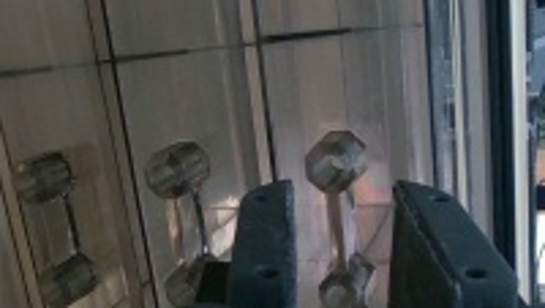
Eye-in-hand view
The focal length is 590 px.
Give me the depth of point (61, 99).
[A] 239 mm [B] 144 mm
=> B
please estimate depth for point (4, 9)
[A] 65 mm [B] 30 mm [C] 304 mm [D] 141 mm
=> D
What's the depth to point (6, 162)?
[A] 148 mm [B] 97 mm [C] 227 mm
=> A
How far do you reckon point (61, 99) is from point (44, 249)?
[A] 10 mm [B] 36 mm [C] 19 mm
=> B
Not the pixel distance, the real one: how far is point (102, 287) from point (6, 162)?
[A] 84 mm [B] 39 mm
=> B
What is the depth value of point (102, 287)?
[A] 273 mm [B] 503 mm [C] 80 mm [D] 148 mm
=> D
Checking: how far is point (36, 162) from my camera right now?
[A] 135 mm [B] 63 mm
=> A
